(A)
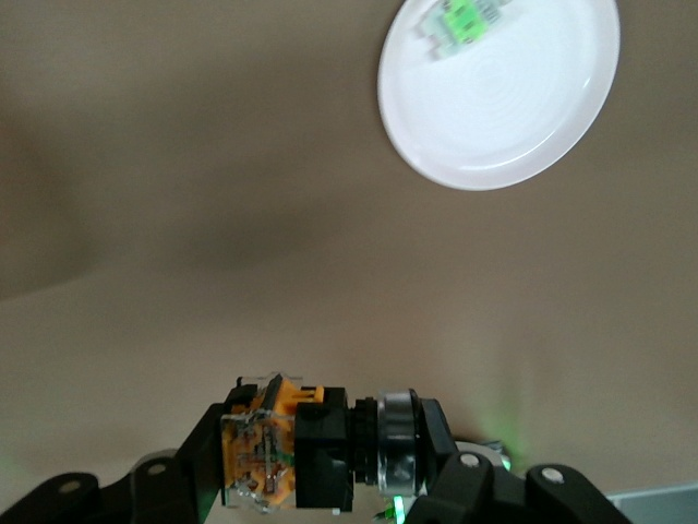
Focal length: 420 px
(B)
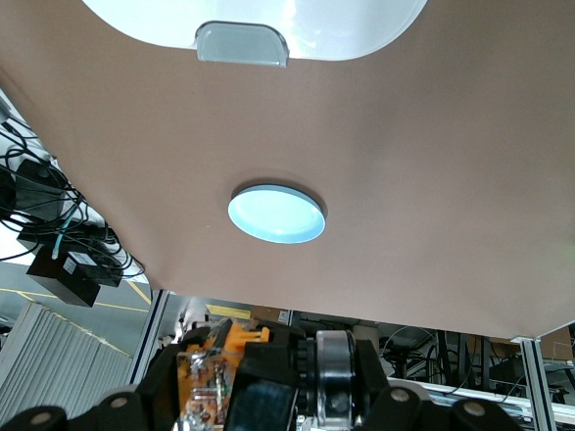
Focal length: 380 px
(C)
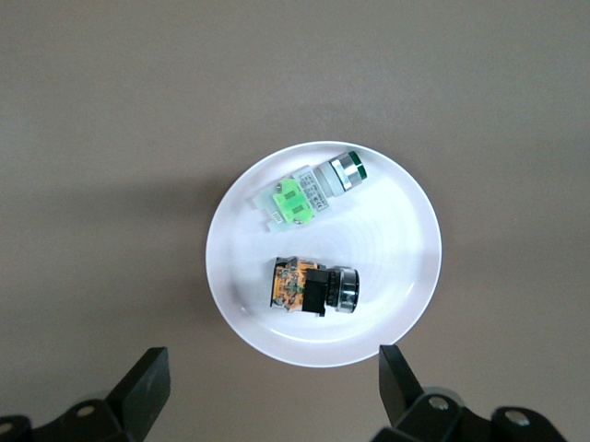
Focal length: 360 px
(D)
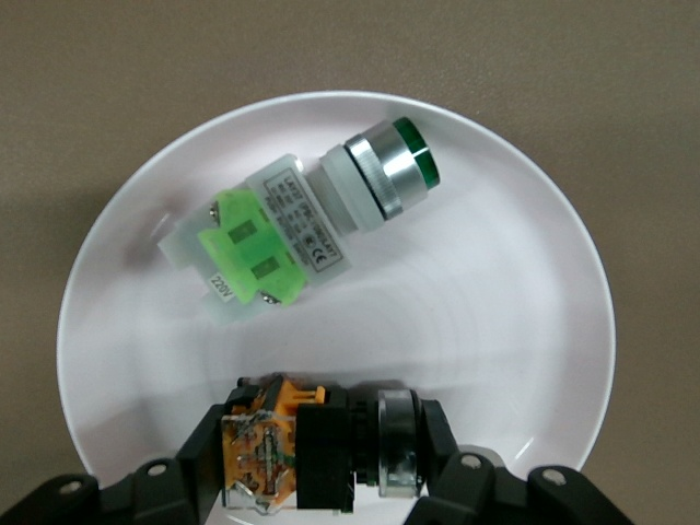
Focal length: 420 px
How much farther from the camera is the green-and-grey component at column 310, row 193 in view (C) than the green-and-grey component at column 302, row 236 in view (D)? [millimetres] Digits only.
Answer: 139
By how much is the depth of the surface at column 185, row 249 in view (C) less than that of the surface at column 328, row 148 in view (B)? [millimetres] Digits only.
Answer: 271
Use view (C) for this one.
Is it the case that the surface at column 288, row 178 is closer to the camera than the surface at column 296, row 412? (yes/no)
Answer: Yes.
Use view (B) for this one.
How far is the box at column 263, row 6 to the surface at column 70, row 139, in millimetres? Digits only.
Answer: 531
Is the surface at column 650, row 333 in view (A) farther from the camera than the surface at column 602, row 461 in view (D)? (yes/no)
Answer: Yes.
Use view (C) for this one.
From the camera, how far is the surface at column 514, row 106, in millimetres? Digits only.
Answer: 278
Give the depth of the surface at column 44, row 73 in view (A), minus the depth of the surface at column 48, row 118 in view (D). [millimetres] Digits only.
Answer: 204
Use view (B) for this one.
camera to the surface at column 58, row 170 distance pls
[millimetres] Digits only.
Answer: 759
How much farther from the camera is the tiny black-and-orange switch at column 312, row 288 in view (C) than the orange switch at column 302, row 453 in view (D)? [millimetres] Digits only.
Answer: 142
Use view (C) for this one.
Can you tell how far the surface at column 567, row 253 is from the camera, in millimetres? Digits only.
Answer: 306
